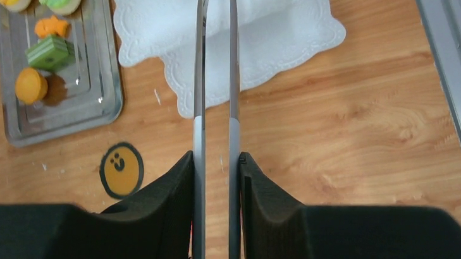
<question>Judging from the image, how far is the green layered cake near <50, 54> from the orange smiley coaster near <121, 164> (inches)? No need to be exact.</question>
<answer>Approximately 9 in</answer>
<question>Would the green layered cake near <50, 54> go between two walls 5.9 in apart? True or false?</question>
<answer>True</answer>
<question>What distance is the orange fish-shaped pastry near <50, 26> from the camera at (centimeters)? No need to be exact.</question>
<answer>Approximately 48 cm</answer>
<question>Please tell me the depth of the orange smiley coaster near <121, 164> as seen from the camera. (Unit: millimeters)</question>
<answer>Approximately 436 mm</answer>
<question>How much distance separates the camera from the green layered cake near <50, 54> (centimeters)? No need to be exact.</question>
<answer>Approximately 46 cm</answer>
